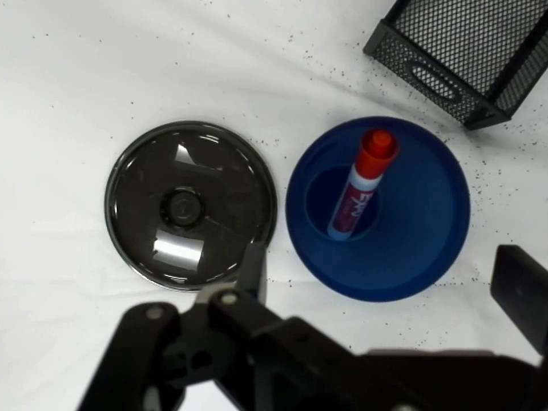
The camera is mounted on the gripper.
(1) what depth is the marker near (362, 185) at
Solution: about 8.5 in
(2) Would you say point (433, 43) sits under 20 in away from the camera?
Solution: yes
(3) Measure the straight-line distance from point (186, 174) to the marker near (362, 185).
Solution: about 5.4 in
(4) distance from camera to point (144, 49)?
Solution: about 11.9 in
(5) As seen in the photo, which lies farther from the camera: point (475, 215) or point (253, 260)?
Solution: point (475, 215)
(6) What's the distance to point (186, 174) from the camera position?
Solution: about 11.8 in
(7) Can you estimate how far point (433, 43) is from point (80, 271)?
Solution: about 11.9 in
